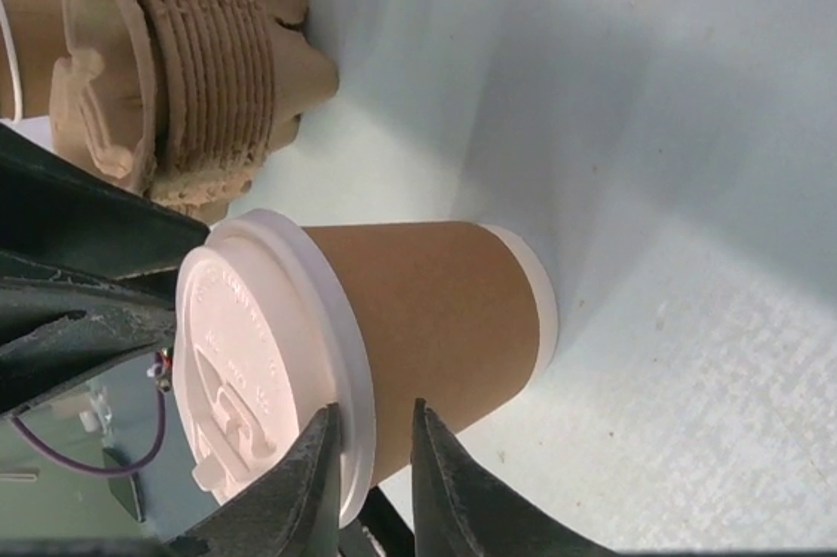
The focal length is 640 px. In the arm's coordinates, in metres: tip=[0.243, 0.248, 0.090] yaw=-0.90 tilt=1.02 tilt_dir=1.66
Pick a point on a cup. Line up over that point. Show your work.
Cup: pixel (369, 318)
Where the gripper would land: (603, 335)
Gap right in the picture ~ -0.014 m
Gap up in the picture ~ 0.019 m
Picture right, in the arm's axes = (cos(yaw), sin(yaw)) = (cos(-0.90), sin(-0.90)) = (0.622, -0.783)
Picture up, in the arm's axes = (-sin(yaw), cos(yaw)) = (0.783, 0.622)
Move = gap right * picture right + gap up * picture up = -0.014 * (0.622, -0.783) + 0.019 * (0.783, 0.622) = (0.006, 0.023) m
New position = tip + move = (0.243, 0.248) + (0.006, 0.023) = (0.249, 0.271) m
Distance to move = sqrt(0.006**2 + 0.023**2) = 0.024 m
Lined up before moving (within 0.02 m)? 0.024 >= 0.02, so no
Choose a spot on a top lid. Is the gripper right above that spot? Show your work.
Top lid: pixel (268, 340)
Where the gripper would land: (603, 335)
Gap right in the picture ~ -0.023 m
Gap up in the picture ~ 0.017 m
Picture right, in the arm's axes = (cos(yaw), sin(yaw)) = (cos(-0.90), sin(-0.90)) = (0.622, -0.783)
Picture up, in the arm's axes = (-sin(yaw), cos(yaw)) = (0.783, 0.622)
Move = gap right * picture right + gap up * picture up = -0.023 * (0.622, -0.783) + 0.017 * (0.783, 0.622) = (-0.001, 0.029) m
New position = tip + move = (0.243, 0.248) + (-0.001, 0.029) = (0.242, 0.277) m
Distance to move = sqrt((-0.001)**2 + 0.029**2) = 0.029 m
Lined up (within 0.02 m)? 0.029 >= 0.02, so no
